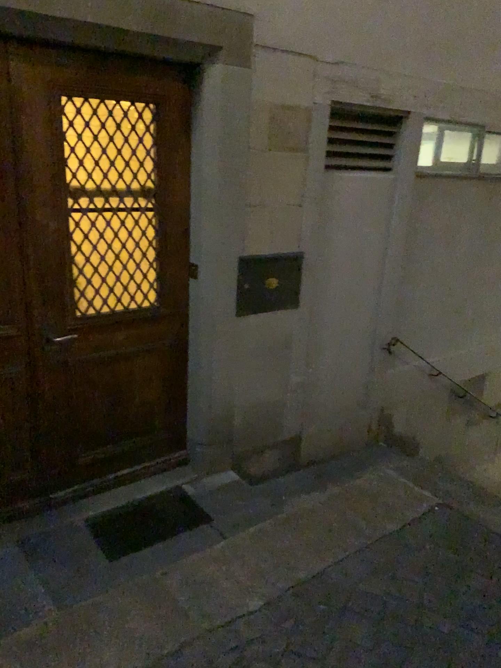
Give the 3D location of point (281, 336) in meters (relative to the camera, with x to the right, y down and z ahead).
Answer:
(0.20, 0.06, 3.47)

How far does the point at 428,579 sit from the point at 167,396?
1.80m

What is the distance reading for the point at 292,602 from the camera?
5.86 feet

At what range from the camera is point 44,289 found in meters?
2.65

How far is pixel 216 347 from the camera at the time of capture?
3.17 metres

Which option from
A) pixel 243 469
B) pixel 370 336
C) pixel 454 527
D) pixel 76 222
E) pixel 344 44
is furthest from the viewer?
pixel 370 336

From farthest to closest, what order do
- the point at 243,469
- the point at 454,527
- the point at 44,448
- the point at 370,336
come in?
the point at 370,336 → the point at 243,469 → the point at 44,448 → the point at 454,527

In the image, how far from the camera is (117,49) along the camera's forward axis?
2.48 m

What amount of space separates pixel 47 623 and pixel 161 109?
2267 millimetres

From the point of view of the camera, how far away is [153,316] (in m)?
3.07

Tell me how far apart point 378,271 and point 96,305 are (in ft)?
6.60

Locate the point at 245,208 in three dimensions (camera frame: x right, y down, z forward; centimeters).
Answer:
(-2, -64, 304)

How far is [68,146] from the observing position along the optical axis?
8.35 feet

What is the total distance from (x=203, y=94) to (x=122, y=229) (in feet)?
2.57

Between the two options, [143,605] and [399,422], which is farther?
[399,422]

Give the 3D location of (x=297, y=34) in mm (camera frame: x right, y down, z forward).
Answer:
(250, -1526, 2898)

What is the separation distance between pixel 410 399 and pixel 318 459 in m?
1.06

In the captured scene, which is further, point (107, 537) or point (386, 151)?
point (386, 151)

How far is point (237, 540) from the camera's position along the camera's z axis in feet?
6.77

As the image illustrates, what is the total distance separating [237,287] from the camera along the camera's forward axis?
10.4ft

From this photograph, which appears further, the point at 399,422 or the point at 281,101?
the point at 399,422

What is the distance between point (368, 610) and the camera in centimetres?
178

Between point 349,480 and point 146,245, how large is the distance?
5.15 ft
